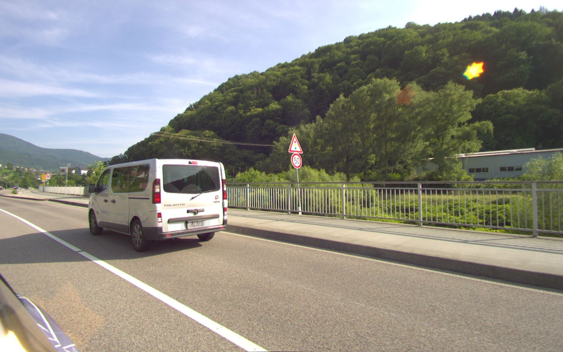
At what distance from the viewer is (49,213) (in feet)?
48.9

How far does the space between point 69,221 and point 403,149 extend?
62.4 m

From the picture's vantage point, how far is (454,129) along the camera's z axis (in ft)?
209

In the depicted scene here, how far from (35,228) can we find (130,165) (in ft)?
19.6

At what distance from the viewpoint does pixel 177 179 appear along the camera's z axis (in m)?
5.06

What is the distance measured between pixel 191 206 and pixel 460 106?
68073 millimetres

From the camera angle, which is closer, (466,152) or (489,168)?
(466,152)

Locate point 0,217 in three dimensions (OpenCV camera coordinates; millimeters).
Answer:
(-12125, 1818, 12801)

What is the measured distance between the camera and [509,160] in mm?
64527

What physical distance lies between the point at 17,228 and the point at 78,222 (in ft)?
6.08

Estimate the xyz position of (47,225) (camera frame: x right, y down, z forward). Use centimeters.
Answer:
(-812, 174, 1033)

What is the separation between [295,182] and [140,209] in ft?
20.0

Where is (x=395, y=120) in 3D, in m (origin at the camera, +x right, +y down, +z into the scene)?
(27.41, -12.33, 67.99)

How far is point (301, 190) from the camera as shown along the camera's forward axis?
35.6 ft

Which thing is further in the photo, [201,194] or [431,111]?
[431,111]

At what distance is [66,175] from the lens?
3600 centimetres

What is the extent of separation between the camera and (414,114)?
215 feet

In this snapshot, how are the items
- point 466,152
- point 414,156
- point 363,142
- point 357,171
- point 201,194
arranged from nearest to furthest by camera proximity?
point 201,194 → point 466,152 → point 414,156 → point 357,171 → point 363,142

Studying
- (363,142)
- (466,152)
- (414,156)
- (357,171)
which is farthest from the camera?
(363,142)

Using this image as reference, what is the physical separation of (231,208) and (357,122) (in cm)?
7249

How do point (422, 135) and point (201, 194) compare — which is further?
point (422, 135)

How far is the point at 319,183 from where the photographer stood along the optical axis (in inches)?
398

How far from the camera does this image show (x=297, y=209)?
440 inches
